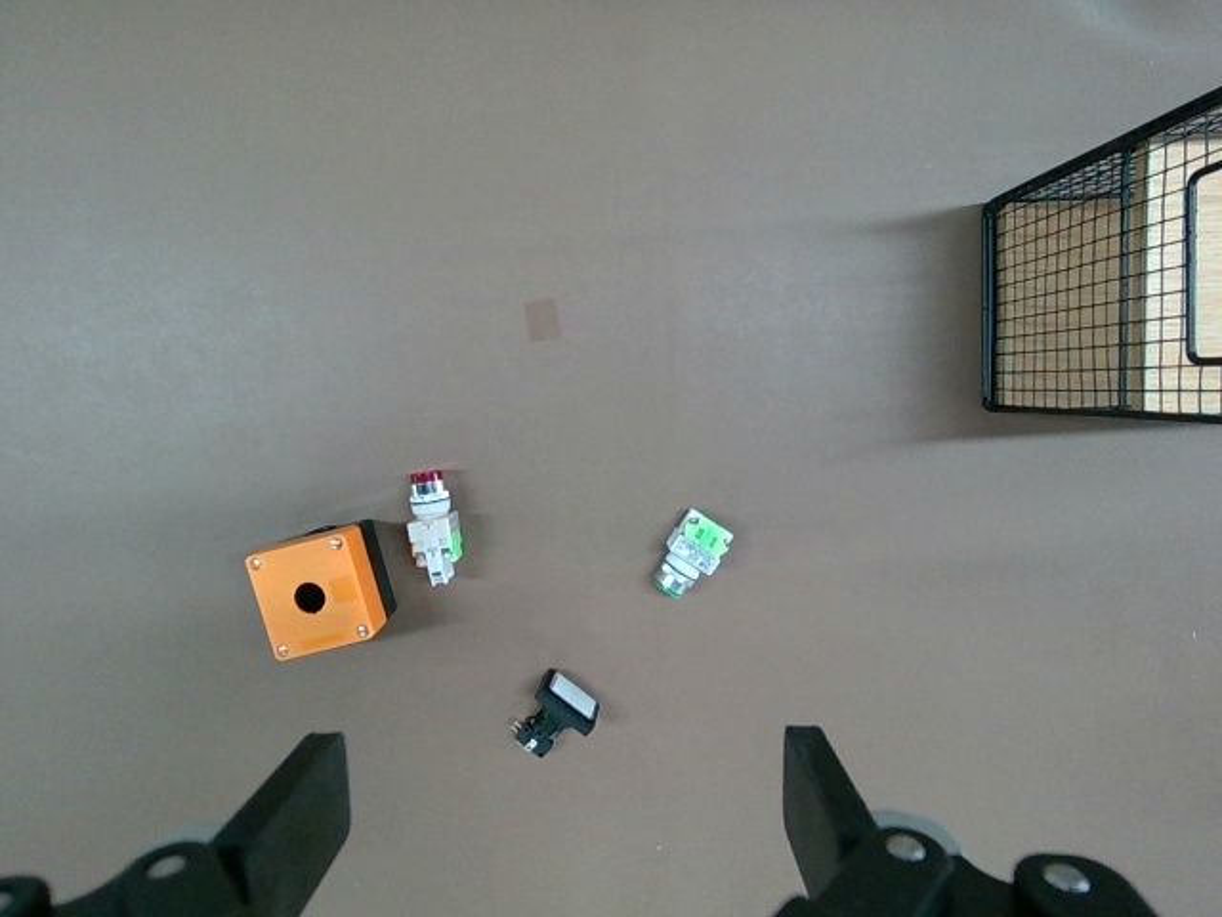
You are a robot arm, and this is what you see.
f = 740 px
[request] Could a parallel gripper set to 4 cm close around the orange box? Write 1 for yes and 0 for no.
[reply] 0
